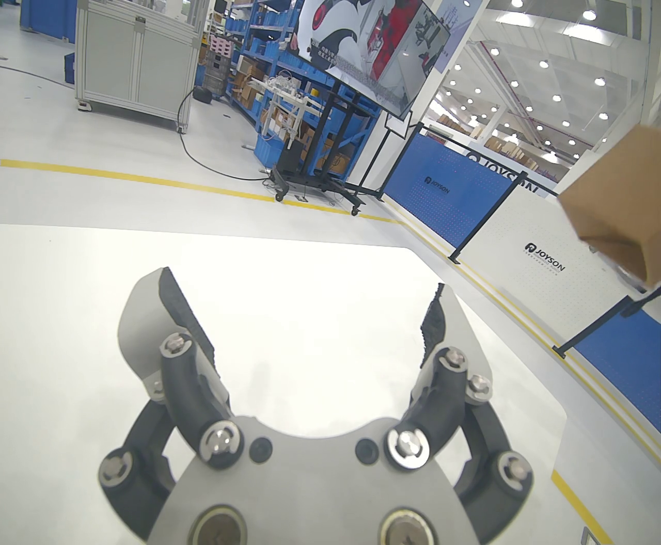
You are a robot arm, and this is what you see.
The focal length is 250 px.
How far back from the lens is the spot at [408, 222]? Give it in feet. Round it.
12 ft

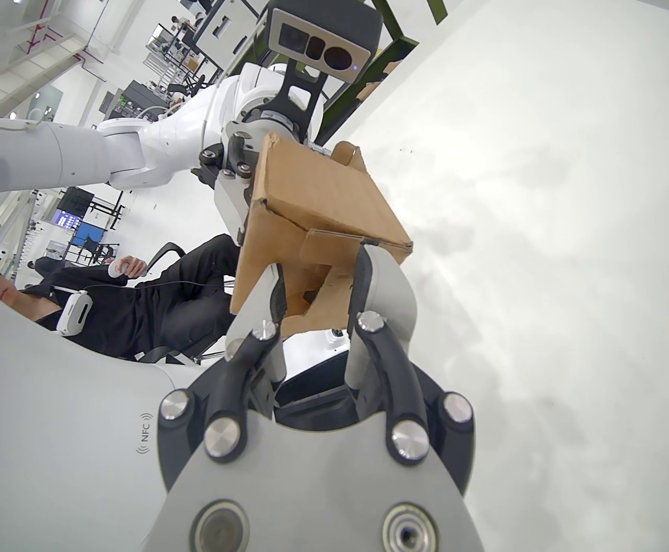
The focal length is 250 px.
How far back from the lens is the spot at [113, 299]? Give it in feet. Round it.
3 ft

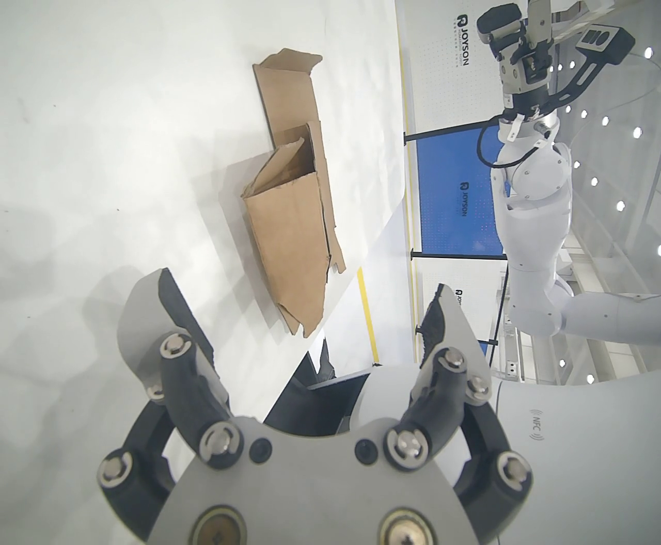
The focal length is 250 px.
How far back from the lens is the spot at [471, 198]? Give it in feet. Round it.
9 ft

